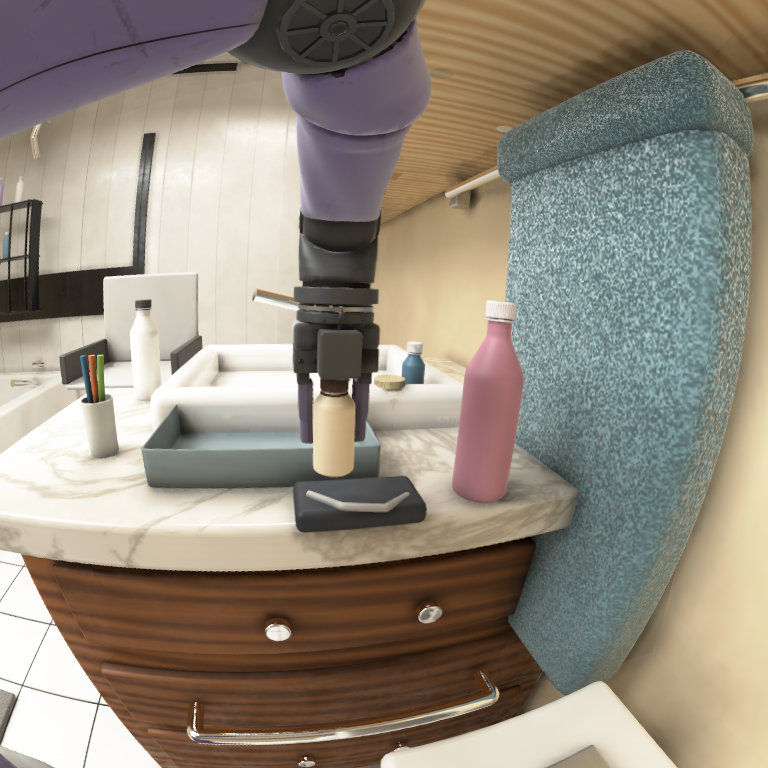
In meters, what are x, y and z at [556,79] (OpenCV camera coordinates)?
(0.260, -0.460, 0.435)

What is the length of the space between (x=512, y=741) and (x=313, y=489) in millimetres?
321

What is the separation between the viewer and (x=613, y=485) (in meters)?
0.392

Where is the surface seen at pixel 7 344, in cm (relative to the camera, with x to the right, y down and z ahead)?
(-277.3, -29.1, 198.0)

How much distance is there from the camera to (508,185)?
0.884 meters

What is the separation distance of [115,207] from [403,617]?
277.8cm

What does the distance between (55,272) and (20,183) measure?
2.272 feet

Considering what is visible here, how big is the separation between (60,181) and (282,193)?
164.5 cm

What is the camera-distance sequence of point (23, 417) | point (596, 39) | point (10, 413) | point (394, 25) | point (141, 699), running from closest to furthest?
point (394, 25) < point (596, 39) < point (141, 699) < point (10, 413) < point (23, 417)

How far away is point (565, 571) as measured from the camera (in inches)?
18.11

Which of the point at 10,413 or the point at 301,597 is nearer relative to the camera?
the point at 301,597

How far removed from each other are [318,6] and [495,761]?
0.466 m

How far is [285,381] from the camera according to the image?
0.888 m

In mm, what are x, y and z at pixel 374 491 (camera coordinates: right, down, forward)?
(-10, 110, 395)

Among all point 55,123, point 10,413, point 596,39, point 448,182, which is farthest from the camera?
point 55,123

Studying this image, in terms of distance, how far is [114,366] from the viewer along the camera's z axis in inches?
36.66

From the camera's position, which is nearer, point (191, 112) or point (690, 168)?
point (690, 168)

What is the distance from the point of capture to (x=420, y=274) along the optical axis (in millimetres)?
1541

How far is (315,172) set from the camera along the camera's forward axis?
7.82 inches

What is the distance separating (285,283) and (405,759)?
98.48 inches

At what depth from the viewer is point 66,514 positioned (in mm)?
312

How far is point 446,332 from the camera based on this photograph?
4.293ft

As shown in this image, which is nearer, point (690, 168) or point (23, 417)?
point (690, 168)
